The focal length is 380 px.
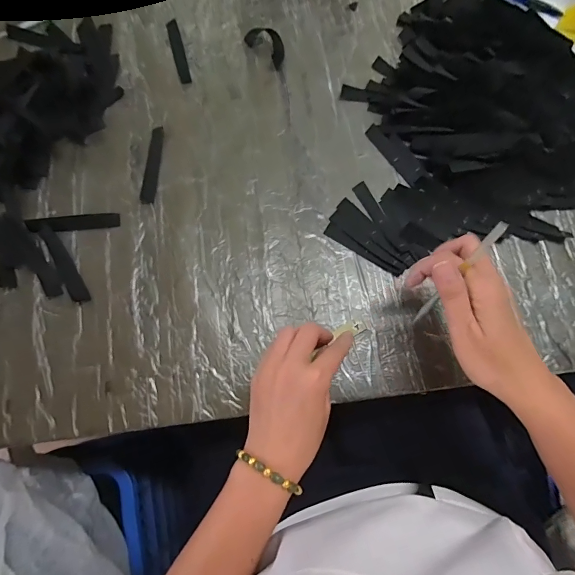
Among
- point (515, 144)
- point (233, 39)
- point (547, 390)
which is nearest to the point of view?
point (547, 390)

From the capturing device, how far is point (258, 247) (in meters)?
0.405

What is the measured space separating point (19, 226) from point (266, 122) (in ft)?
0.933

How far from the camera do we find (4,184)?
15.78 inches

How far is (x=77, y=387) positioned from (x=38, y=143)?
0.255 m

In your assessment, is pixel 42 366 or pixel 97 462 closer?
pixel 42 366

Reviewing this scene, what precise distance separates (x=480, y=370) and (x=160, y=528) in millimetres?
540

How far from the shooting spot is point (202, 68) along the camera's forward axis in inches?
18.18

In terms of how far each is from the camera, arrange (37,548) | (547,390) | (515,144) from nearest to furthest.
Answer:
1. (547,390)
2. (37,548)
3. (515,144)

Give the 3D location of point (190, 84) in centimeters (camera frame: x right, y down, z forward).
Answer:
(-11.5, -23.9, 45.4)

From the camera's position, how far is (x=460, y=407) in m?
0.435

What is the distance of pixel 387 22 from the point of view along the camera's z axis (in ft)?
1.591

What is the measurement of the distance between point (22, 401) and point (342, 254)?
1.105ft

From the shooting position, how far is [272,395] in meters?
0.303

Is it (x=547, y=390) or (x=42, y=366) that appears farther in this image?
(x=42, y=366)

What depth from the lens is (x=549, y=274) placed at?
404 mm

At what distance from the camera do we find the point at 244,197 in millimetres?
420

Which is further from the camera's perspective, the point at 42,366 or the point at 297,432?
the point at 42,366

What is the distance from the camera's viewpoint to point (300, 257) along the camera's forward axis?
1.327 feet

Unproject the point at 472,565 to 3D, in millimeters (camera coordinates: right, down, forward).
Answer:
(109, 163, 226)

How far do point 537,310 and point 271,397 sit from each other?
289 millimetres

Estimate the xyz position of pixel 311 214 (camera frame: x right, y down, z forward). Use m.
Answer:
(0.026, -0.079, 0.417)

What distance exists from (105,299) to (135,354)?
0.064 meters
